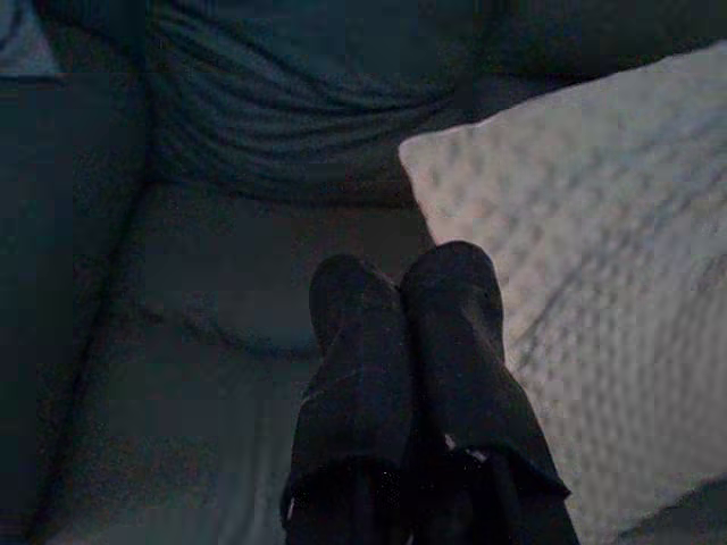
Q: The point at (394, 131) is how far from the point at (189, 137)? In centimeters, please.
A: 28.9 cm
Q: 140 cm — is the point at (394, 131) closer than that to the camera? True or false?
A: true
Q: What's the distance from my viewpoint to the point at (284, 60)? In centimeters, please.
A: 58.4 cm
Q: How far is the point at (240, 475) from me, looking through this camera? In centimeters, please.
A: 37.5 cm
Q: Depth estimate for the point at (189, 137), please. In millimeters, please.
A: 613 mm
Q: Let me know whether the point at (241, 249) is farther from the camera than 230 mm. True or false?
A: true
